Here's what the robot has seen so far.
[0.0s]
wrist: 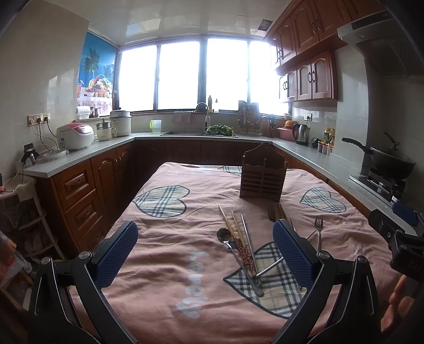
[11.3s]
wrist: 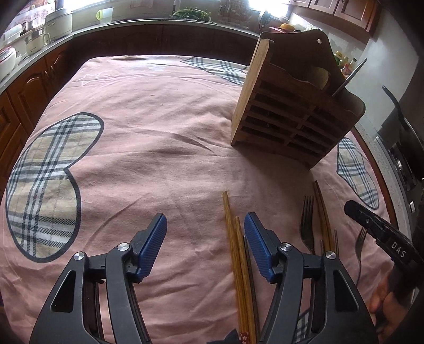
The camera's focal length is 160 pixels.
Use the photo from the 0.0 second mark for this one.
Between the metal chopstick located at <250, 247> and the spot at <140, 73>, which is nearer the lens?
metal chopstick located at <250, 247>
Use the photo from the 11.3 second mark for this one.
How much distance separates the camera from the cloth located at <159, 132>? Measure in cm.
19.0
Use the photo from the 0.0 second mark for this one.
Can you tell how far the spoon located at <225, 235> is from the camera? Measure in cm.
34.9
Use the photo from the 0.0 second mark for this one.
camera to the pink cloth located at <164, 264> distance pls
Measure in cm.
26.5
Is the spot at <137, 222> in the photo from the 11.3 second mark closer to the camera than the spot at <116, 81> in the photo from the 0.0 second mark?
Yes.
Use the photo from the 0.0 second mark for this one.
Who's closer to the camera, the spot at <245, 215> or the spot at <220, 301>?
spot at <220, 301>
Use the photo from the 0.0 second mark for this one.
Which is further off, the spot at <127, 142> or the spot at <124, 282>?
spot at <127, 142>
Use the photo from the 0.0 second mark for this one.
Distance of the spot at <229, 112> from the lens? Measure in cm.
209.0
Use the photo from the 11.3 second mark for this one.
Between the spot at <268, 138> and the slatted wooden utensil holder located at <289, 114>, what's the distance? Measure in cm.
4.4
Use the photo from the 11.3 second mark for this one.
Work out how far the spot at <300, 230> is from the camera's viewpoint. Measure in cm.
15.9
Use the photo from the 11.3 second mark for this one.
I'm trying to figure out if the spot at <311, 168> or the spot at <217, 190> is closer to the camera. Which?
spot at <217, 190>
